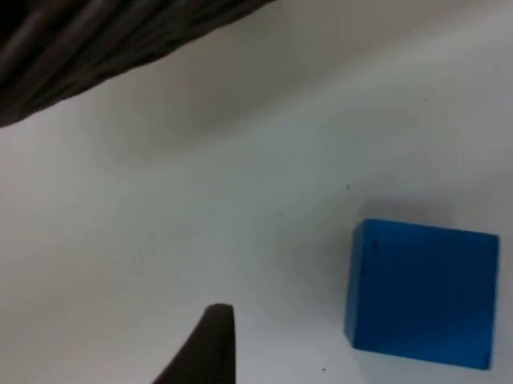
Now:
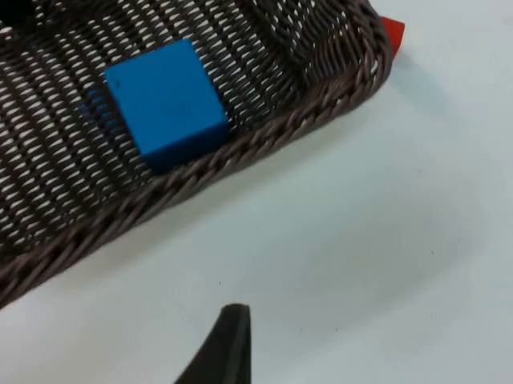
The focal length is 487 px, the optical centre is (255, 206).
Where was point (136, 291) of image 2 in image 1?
[213, 182]
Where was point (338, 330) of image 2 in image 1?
out of view
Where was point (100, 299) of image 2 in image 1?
[158, 186]
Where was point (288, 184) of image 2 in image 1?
[496, 29]
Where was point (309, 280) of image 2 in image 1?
[508, 206]
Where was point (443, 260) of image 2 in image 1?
out of view
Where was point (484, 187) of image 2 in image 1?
out of view
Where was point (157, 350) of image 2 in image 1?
[236, 277]
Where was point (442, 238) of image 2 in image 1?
out of view
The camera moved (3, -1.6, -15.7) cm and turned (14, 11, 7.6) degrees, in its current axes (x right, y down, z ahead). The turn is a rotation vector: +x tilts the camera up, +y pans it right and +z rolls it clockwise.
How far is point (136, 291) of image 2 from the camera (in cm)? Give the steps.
In image 1: (213, 182)
Lens distortion: small
Corrected for the turn = (213, 182) rotated by (-14, -11, -7.6) degrees = (119, 316)
Disparity in y = 316 − 291 = 25 px
Pixels from centre = 316 − 206 = 110 px
Depth = (focal length × move down − pixels from centre × move ahead) ÷ disparity = (487 × (-1.6) − 110 × (-15.7)) ÷ 25 = (-779.2 − (-1727)) ÷ 25 = 947.8 ÷ 25 = 37.9 cm
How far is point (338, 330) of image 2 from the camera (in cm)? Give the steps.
In image 1: out of view, so can't triangulate
Depth ≈ 38.3 cm
